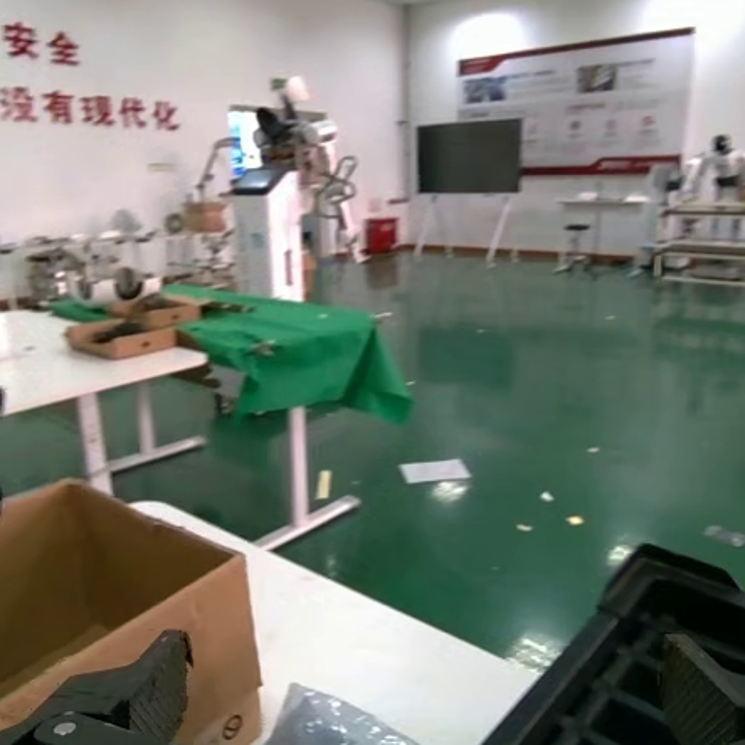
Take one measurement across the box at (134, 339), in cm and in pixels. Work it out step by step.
Real size ≈ 28.7 cm
Edge pixels: (68, 339), (175, 339)
Size in pixels = 175 - 68 = 107 px
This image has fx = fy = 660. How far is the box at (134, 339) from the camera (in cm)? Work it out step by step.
Depth = focal length · real size / size in pixels = 660 · 28.7 / 107 = 177.0 cm
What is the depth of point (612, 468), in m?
2.673
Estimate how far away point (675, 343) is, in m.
4.680
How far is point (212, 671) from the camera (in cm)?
47.1
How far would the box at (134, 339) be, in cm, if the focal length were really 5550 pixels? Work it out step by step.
Depth = focal length · real size / size in pixels = 5550 · 28.7 / 107 = 1488.6 cm
